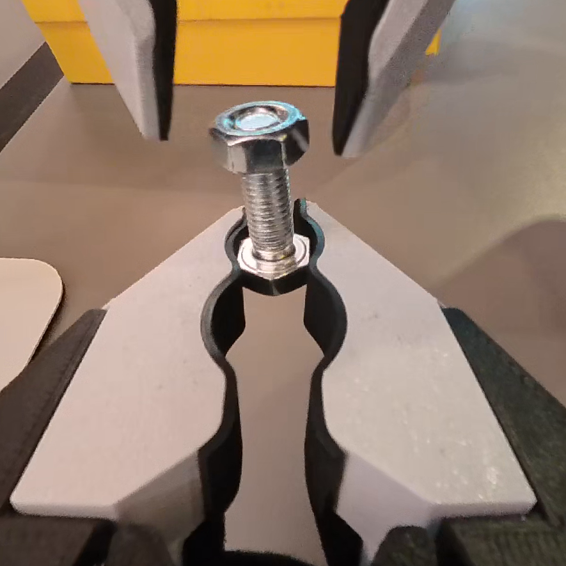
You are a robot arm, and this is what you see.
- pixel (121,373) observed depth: 8.2 cm
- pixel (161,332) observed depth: 9.0 cm
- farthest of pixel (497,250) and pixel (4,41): Pixel (4,41)
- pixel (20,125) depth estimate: 37.4 cm
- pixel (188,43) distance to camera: 35.5 cm
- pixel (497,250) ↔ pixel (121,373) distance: 21.8 cm
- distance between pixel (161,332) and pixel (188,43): 32.4 cm
